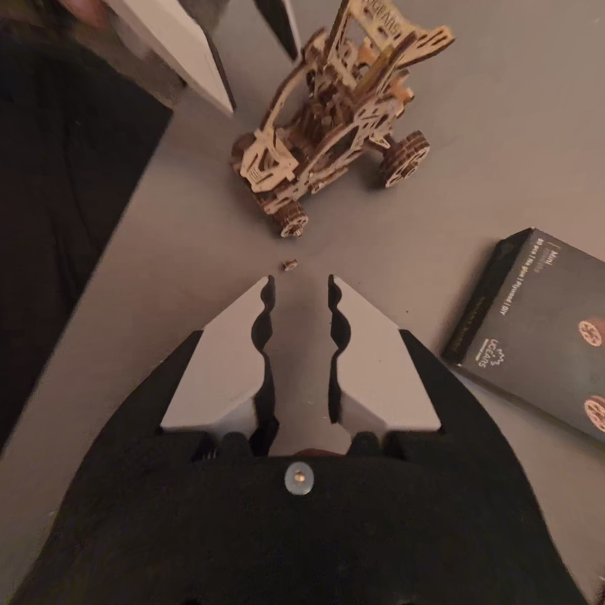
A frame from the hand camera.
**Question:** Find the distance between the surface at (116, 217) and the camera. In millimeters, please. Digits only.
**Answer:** 187

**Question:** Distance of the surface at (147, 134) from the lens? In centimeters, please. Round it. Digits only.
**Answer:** 20

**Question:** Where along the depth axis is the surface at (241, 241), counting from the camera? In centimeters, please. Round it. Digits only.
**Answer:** 18

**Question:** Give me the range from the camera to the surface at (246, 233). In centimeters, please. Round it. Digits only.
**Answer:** 18

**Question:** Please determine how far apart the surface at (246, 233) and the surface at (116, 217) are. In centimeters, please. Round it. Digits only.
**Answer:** 10

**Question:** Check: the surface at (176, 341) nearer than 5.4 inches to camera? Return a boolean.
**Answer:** false

